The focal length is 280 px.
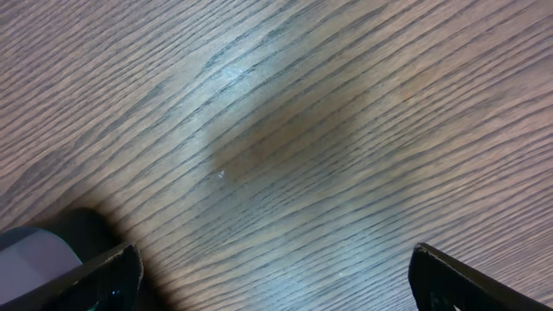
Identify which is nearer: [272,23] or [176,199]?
[272,23]

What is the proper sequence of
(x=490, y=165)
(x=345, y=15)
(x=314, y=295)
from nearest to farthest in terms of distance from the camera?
1. (x=345, y=15)
2. (x=490, y=165)
3. (x=314, y=295)

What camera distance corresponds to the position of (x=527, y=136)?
0.190 meters

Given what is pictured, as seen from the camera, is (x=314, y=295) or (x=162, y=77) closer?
(x=162, y=77)

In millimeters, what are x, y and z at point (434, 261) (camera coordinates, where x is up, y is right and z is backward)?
(-31, 47, -81)

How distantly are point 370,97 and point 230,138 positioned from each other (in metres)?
0.097

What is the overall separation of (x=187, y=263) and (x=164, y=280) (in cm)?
2.4

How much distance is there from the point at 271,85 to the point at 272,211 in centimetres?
8.8

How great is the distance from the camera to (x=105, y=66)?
7.09 inches

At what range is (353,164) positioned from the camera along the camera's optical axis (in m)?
0.194

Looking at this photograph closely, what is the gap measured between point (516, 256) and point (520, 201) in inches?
1.75

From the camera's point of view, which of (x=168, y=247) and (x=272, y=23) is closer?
(x=272, y=23)

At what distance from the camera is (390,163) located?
0.194 metres

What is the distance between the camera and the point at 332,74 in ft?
0.593

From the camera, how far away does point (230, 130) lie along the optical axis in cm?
18.9

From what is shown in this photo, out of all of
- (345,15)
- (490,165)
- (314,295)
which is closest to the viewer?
(345,15)

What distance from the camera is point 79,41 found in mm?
177

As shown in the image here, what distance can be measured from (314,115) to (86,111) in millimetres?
152

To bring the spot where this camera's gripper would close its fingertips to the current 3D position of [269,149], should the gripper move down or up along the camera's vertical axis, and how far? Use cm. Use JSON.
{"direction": "up", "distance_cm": 3.8}

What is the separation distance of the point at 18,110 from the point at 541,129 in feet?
1.159

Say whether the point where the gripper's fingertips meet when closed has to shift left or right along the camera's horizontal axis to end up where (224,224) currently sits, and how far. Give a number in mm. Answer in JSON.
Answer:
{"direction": "left", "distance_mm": 36}

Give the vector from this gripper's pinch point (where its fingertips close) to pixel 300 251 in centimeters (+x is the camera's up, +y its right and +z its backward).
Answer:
(-3.8, 2.0, -11.5)

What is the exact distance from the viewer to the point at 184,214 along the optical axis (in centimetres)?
20.3

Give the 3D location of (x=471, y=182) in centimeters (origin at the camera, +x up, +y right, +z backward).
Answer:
(-2.0, 14.0, -19.7)

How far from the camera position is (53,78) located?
18.2cm

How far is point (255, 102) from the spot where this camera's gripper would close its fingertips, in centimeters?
11.4

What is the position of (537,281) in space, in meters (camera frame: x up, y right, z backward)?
(-0.098, 0.203, -0.215)
